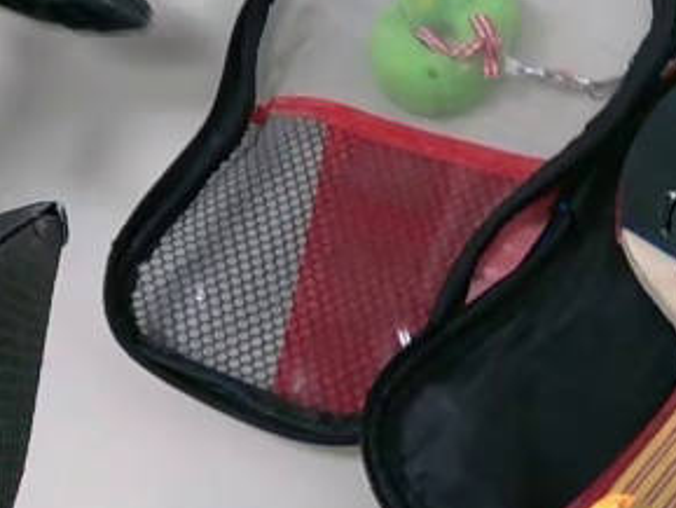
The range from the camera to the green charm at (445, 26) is 14.9 in.
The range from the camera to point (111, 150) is 15.1 in.
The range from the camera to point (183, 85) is 15.6 in.
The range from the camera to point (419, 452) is 10.4 in.
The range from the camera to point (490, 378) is 10.8 in.
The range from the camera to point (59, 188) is 14.8 in.
